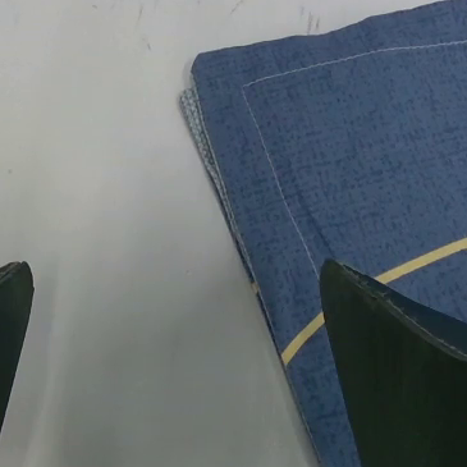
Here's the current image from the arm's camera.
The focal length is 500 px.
How far does the TCP still need to travel forward to reach the level of the cloth at x=395, y=145?
Around 70mm.
Which way, and how far, should the hand shift sideways to be centered on the cloth at x=395, y=145?
Right by 90mm.
